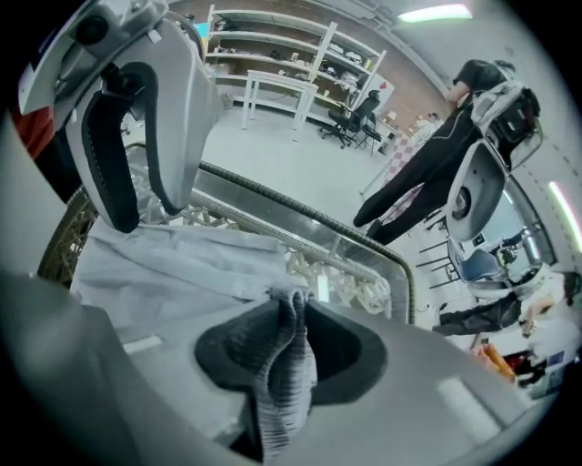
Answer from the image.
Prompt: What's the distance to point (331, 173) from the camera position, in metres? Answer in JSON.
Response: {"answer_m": 1.619}

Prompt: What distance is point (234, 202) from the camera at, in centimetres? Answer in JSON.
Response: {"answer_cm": 17.6}

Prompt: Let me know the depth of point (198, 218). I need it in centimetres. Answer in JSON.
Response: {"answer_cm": 15.8}

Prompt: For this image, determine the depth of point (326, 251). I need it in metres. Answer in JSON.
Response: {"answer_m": 0.181}

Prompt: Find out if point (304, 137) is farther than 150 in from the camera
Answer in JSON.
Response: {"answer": false}

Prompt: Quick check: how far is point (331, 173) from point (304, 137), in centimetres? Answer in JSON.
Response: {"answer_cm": 88.5}

